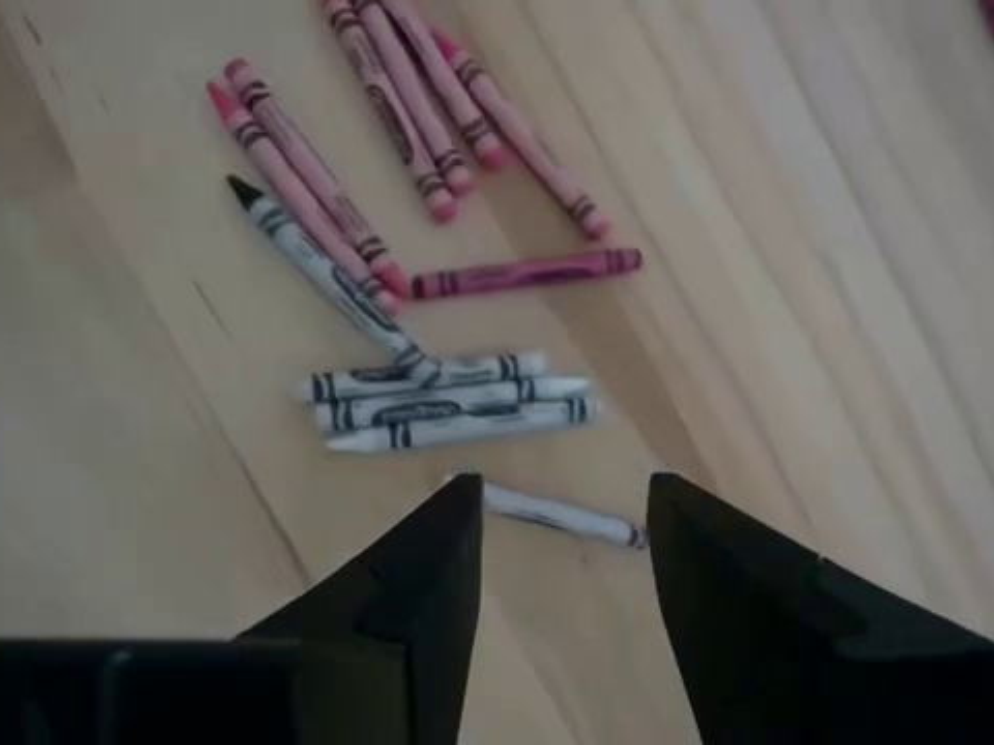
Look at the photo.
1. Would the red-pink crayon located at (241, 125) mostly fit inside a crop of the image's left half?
yes
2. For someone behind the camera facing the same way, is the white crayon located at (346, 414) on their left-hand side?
yes
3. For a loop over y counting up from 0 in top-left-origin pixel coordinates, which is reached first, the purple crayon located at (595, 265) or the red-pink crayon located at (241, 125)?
the red-pink crayon
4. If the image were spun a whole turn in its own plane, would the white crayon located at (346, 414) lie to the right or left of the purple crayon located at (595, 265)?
left
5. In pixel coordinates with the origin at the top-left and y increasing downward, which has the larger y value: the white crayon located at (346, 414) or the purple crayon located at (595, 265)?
the white crayon
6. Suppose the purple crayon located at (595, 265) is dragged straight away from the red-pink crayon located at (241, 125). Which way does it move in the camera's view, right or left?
right
